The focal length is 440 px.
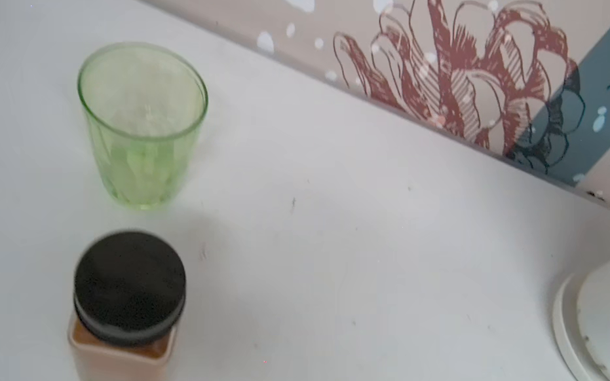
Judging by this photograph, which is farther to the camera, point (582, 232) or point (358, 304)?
point (582, 232)

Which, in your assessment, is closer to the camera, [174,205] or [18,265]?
[18,265]

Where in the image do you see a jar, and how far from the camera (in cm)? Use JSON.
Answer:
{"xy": [127, 316], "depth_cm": 15.3}

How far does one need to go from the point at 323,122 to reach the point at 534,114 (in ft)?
0.76

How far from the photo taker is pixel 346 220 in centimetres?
36.0

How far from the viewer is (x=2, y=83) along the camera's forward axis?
12.75 inches

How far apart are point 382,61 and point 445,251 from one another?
20.3 cm

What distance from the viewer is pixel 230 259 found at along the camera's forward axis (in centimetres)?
30.2

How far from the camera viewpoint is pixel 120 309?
154 millimetres

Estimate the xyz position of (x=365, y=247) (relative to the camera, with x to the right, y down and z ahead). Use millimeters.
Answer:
(46, 43, 350)

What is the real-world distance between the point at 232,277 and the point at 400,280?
0.13m

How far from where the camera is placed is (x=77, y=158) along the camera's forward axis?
1.013 ft

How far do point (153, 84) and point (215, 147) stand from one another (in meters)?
0.08

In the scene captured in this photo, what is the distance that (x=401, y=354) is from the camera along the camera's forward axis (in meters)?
0.30

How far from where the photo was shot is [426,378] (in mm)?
299

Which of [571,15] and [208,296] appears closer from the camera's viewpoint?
[208,296]

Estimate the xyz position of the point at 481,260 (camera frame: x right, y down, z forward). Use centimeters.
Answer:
(14.7, 5.7, 38.4)

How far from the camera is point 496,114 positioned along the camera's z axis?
0.50 metres

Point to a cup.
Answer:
(143, 126)
